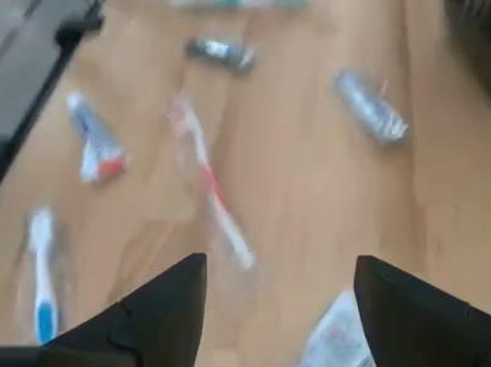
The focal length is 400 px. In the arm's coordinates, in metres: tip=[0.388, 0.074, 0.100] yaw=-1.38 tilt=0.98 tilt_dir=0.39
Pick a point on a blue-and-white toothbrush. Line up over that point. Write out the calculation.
Blue-and-white toothbrush: at (41, 222)
Going straight down, the gripper lands at: (332, 353)
Offset right in the picture ~ -0.194 m
Offset up in the picture ~ 0.100 m
Picture right, in the arm's axes = (cos(yaw), sin(yaw)) = (cos(-1.38), sin(-1.38)) = (0.190, -0.982)
Picture up, in the arm's axes = (-sin(yaw), cos(yaw)) = (0.982, 0.190)
Move = offset right * picture right + offset up * picture up = -0.194 * (0.190, -0.982) + 0.100 * (0.982, 0.190) = (0.061, 0.210) m
Target = tip + move = (0.388, 0.074) + (0.061, 0.210) = (0.449, 0.284) m
Length of the move = sqrt(0.061**2 + 0.210**2) = 0.219 m
Lined up before the move (within 0.02 m)? 0.219 >= 0.02, so no
